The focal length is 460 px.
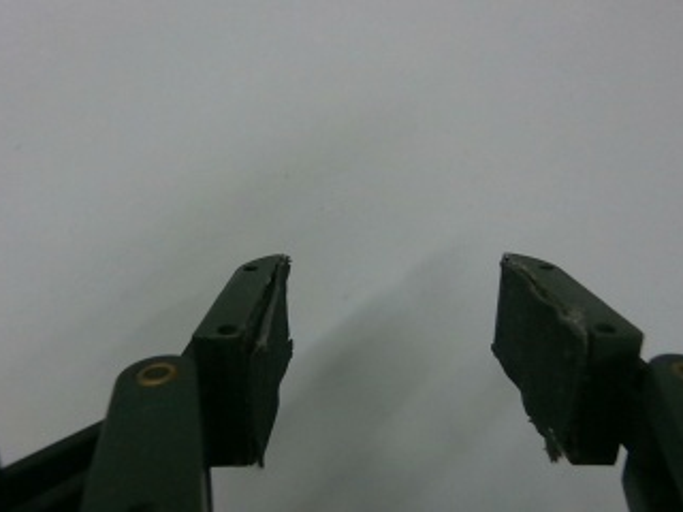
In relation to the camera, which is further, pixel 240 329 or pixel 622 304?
pixel 622 304

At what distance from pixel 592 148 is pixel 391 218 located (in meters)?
0.074

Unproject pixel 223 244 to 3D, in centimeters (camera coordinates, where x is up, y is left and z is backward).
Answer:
(0.4, 3.8, -14.9)

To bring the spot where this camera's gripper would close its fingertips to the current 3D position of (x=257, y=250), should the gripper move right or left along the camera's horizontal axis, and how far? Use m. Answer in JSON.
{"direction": "left", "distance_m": 0.040}

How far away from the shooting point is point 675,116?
0.158 metres

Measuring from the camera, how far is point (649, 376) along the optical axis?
6.5 cm

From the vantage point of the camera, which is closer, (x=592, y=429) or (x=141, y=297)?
(x=592, y=429)

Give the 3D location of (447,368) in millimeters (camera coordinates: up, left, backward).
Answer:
(-32, -30, -131)

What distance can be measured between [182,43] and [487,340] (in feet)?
0.513

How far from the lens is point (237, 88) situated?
0.563ft

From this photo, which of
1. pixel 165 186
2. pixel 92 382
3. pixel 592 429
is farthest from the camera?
pixel 165 186

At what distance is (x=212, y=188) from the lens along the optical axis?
0.156 m

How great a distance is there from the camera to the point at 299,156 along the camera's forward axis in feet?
0.522

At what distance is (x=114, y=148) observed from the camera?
165mm

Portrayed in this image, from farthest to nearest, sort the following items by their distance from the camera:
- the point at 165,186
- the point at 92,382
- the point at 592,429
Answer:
1. the point at 165,186
2. the point at 92,382
3. the point at 592,429

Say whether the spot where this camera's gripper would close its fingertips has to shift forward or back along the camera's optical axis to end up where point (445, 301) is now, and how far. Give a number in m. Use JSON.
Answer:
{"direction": "forward", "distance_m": 0.025}

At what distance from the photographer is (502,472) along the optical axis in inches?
4.75

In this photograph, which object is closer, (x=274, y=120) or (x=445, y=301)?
(x=445, y=301)

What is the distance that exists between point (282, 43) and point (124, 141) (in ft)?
0.227

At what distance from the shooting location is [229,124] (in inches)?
6.53

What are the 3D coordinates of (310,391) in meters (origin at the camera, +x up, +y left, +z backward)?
(-0.038, 0.009, -0.131)

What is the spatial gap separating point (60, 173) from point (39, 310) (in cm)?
4.9

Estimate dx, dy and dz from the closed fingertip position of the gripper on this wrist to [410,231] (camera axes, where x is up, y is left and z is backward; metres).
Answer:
(0.015, -0.009, -0.034)

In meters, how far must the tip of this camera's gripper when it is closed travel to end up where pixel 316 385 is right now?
0.040

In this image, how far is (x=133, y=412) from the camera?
0.203 feet

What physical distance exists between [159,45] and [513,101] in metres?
0.136

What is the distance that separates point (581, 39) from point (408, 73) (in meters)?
0.068
